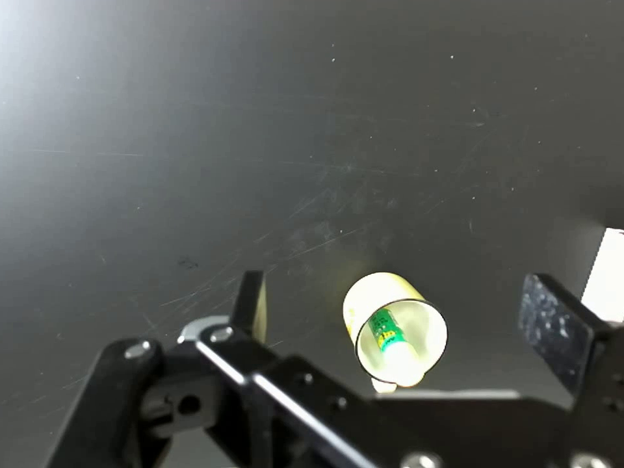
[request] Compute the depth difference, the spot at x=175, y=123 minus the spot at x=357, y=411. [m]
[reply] approx. 0.38 meters
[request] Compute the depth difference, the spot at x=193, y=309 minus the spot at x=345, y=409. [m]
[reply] approx. 0.44 meters
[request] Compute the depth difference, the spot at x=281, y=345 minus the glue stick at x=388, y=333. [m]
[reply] approx. 0.07 meters
